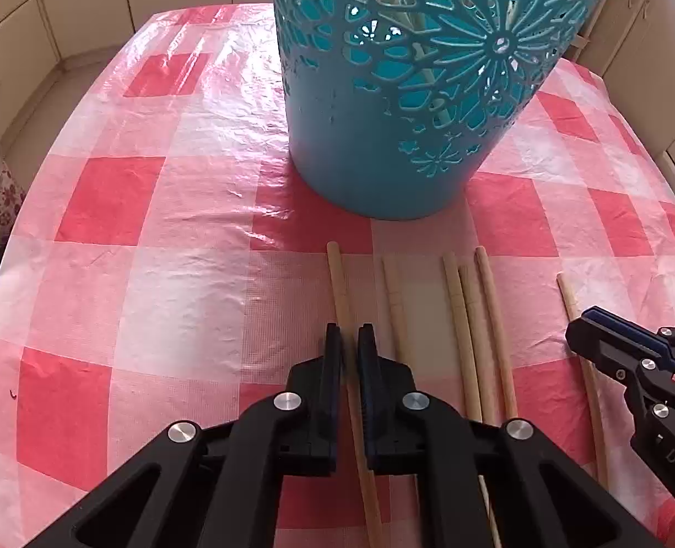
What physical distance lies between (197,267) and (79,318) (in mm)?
61

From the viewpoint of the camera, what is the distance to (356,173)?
0.427ft

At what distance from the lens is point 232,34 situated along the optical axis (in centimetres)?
21.5

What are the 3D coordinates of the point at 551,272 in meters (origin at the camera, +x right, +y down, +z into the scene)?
(0.113, 0.001, 0.154)

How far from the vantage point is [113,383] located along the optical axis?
0.11 metres

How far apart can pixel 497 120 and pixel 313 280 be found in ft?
0.31

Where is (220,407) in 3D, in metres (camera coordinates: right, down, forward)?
(-0.042, 0.049, 0.112)

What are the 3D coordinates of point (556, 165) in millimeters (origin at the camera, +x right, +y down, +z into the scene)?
(153, -73, 192)

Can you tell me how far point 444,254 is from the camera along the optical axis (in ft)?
0.50

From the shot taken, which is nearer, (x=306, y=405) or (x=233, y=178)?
(x=306, y=405)

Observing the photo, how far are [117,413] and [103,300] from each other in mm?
49

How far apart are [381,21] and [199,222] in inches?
4.45

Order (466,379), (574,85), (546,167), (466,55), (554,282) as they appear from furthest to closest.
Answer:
1. (574,85)
2. (546,167)
3. (554,282)
4. (466,379)
5. (466,55)

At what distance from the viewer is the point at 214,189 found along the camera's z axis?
152mm

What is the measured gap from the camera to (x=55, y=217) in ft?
0.43

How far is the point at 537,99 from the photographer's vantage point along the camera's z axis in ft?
0.74

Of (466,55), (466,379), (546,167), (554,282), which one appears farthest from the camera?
(546,167)

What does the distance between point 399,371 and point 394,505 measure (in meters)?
0.06

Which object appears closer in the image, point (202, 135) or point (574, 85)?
point (202, 135)

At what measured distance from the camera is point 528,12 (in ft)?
0.18

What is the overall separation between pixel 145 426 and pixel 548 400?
167mm

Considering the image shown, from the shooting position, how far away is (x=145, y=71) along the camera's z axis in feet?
0.61

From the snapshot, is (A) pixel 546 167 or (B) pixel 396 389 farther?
(A) pixel 546 167
